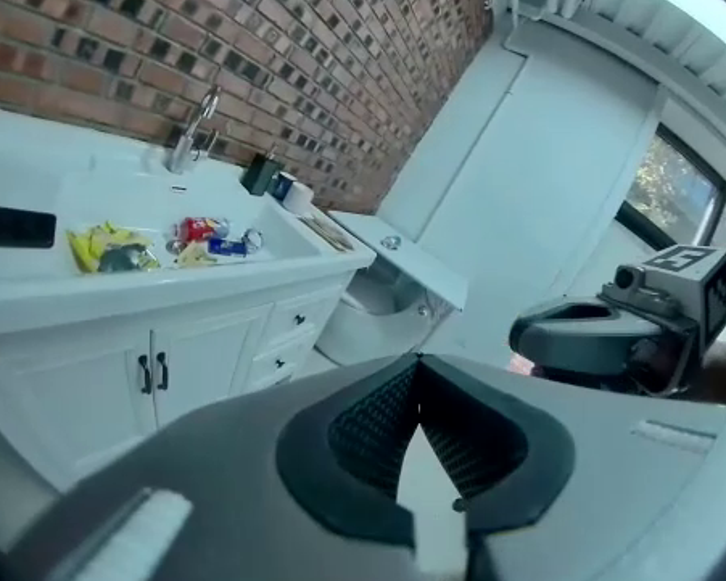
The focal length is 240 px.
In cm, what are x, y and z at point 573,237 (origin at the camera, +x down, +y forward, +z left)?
(-27.6, 109.0, -125.8)

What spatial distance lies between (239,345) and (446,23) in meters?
1.691

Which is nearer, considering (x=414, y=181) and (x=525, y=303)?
(x=525, y=303)

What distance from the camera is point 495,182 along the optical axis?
1.270m

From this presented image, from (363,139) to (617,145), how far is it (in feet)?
5.227

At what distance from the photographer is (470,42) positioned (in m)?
0.962

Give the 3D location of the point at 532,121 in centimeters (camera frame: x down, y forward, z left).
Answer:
(-105.7, 104.7, -103.9)

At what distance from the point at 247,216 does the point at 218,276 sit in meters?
0.449

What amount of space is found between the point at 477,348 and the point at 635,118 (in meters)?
1.938

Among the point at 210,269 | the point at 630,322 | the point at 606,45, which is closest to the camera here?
the point at 630,322

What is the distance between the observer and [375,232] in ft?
4.390

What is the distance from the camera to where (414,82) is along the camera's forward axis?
1.000 m

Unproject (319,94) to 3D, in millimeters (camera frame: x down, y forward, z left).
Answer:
(-721, 746, 203)

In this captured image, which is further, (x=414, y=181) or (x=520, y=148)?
(x=414, y=181)

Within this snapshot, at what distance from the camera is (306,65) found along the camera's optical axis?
2.031 ft

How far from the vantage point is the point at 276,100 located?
2.179 ft

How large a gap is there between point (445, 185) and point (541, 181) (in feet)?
2.093

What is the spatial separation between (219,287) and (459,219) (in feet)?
4.672

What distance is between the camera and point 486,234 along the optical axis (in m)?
1.369

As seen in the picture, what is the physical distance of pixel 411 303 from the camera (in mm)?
1269

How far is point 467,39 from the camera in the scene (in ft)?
3.039

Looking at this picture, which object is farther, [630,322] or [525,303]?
[525,303]

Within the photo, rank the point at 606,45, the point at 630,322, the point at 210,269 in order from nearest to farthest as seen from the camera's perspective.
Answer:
the point at 630,322
the point at 210,269
the point at 606,45
